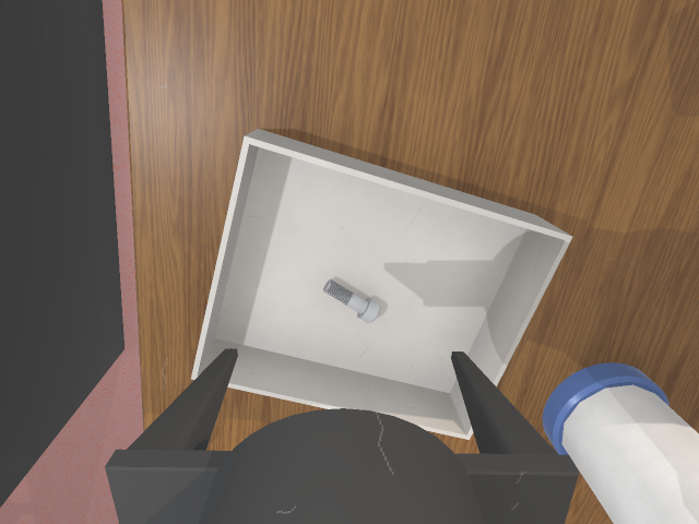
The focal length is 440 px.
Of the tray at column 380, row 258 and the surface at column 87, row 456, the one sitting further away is the surface at column 87, row 456.
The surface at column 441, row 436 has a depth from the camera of 35 cm.
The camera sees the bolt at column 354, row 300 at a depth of 29 cm.
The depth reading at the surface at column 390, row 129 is 26 cm.
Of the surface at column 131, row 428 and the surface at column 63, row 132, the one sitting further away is the surface at column 131, row 428.
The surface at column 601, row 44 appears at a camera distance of 25 cm.
